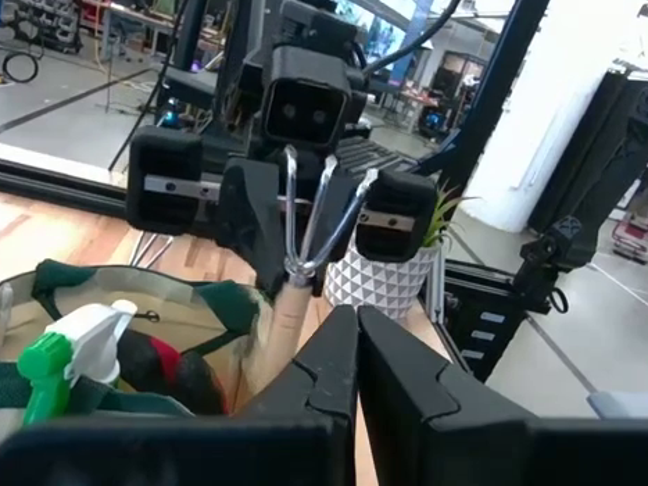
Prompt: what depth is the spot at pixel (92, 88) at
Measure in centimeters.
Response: Its depth is about 424.5 cm.

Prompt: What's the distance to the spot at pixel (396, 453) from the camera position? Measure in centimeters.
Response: The spot at pixel (396, 453) sits about 7.4 cm away.

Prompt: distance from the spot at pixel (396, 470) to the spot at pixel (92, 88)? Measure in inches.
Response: Close to 195.6 in.

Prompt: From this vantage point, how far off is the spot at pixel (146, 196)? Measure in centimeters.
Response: Roughly 25.5 cm from the viewpoint.

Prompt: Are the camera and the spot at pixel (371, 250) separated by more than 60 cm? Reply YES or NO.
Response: NO

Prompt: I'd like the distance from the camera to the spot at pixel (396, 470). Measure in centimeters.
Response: About 7.4 cm.

